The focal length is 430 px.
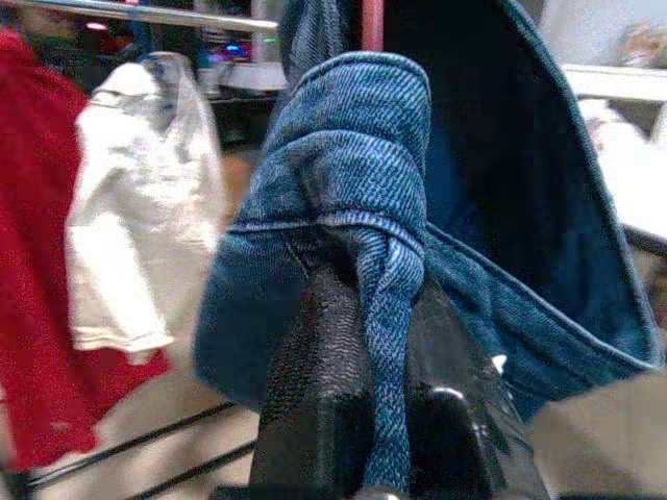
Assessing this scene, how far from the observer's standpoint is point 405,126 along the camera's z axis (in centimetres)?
7.8

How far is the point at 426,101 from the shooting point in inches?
3.21

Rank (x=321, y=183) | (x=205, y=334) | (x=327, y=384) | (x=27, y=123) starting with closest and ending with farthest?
(x=327, y=384) → (x=321, y=183) → (x=205, y=334) → (x=27, y=123)

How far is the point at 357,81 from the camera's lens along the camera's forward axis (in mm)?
81

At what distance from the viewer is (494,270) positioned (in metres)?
0.104

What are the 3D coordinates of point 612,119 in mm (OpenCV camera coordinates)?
(433, -207, 668)

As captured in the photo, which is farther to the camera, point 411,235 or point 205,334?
point 205,334

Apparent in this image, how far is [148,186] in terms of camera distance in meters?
0.583

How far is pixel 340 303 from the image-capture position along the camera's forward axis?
0.215 feet

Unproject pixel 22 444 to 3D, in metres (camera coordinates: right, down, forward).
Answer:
(-0.447, 0.276, 0.609)

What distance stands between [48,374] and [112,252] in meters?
0.209

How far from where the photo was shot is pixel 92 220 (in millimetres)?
536

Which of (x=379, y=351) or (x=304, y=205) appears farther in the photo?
(x=304, y=205)

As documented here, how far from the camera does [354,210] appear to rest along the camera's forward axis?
0.074 m

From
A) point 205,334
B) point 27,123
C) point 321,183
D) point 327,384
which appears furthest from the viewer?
point 27,123

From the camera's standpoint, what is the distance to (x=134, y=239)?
0.580 meters

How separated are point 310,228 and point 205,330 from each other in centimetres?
5.1

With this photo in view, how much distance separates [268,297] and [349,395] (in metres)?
0.055

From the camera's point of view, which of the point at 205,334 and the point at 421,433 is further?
the point at 205,334

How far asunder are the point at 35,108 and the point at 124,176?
16.1 centimetres

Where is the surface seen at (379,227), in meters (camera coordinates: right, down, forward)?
(0.007, -0.004, 0.070)

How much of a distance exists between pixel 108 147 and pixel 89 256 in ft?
0.457
